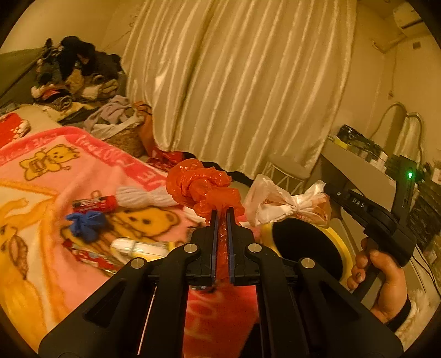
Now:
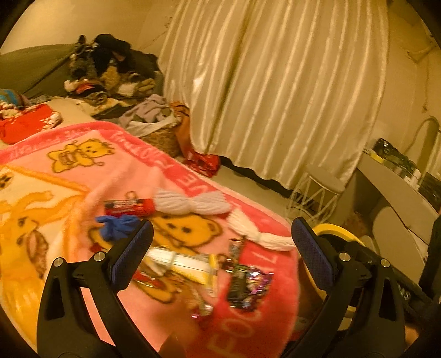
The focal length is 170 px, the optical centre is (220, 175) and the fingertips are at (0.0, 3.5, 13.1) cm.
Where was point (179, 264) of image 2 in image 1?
[140, 251]
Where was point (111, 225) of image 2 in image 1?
[79, 221]
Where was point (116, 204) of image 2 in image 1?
[82, 203]
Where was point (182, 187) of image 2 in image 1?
[141, 182]
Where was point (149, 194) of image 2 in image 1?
[111, 191]
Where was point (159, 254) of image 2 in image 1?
[121, 243]
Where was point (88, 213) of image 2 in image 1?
[58, 213]
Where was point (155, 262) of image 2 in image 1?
[119, 252]
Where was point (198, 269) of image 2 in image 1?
[157, 255]
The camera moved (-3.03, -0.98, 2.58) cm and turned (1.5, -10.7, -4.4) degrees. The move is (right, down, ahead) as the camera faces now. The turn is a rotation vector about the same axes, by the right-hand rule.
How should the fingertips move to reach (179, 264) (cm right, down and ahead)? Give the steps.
Match in image 1: (140, 251)
Lens distortion: large, but it has little effect on this depth
Corrected for the turn = (140, 251) rotated by (-1.5, 10.7, 4.4) degrees = (170, 246)
Shift in y = 246 - 264 = -18 px
Pixels from centre = 246 - 175 = 71 px
Depth = (focal length · move down - pixels from centre · move ahead) / shift = (170 · (-0.98) - 71 · 2.58) / (-18) = (-166.6 - 183.18) / (-18) = -349.78 / (-18) = 19.4 cm
Right of the camera ≈ -5.3 cm
Down from the camera ≈ 11.6 cm
From the fingertips = (right, down, depth) - fingertips = (-5.3, 11.6, 19.4) - (0.0, 3.5, 13.1) = (-5.3, 8.1, 6.3) cm
If I closed now, would that point be between the fingertips? no
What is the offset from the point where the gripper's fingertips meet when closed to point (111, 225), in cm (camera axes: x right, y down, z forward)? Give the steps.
Match in image 1: (79, 221)
Lens distortion: too large to triangulate
Estimated depth ≈ 19.0 cm
Right of the camera ≈ -14.8 cm
Down from the camera ≈ 6.8 cm
From the fingertips = (right, down, depth) - fingertips = (-14.8, 6.8, 19.0) - (0.0, 3.5, 13.1) = (-14.8, 3.3, 5.9) cm
If I closed now, would that point be between the fingertips? no
